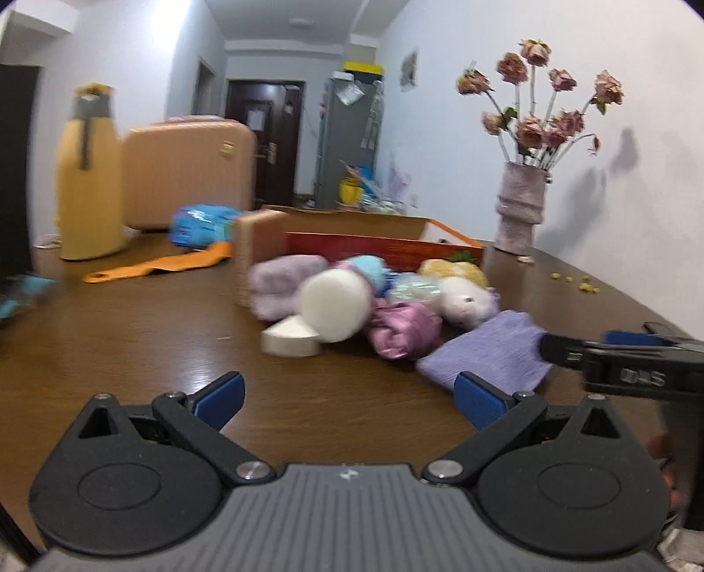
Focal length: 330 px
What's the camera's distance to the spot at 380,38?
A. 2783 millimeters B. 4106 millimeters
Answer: A
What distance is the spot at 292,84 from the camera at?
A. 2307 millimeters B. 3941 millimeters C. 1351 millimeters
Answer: B
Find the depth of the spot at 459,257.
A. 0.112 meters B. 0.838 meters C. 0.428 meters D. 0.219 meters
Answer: C
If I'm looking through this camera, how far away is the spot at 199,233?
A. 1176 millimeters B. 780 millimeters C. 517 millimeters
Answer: C
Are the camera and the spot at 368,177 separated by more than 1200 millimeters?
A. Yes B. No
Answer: A
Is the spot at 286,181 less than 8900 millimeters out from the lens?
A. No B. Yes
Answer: B
